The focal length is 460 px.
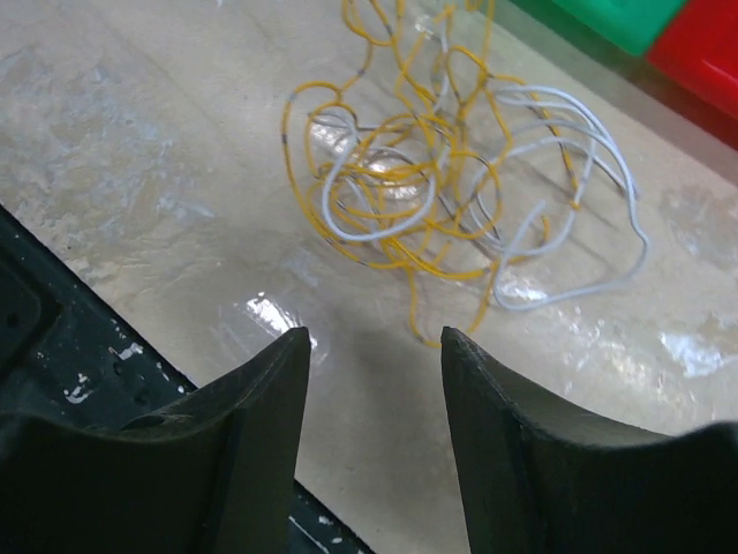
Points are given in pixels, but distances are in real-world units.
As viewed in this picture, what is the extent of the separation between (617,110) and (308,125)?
0.131 metres

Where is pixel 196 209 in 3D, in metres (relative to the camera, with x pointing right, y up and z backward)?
(-0.082, 0.034, -0.204)

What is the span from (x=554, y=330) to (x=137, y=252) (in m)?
0.185

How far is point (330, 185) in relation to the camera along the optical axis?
0.198 meters

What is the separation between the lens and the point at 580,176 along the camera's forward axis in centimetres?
18.6

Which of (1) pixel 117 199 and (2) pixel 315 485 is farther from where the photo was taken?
(1) pixel 117 199

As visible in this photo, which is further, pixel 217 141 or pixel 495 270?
pixel 217 141

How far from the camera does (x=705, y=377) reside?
0.173 meters

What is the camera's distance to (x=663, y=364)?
17.5cm

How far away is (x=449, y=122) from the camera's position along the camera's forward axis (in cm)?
19.4

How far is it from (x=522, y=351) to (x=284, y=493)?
4.36 inches

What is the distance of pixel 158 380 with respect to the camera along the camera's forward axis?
0.195m

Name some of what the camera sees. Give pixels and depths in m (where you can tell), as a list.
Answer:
- table (137, 150): 0.211 m
- yellow cable (412, 306)
- cables (415, 196)

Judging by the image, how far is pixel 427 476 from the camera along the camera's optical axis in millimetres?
181

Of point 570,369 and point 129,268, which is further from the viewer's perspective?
point 129,268

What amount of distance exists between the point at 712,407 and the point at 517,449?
14.9cm

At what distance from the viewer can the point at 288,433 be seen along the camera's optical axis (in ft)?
0.377

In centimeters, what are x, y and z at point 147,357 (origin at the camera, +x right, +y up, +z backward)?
(-10.1, -3.2, -19.8)
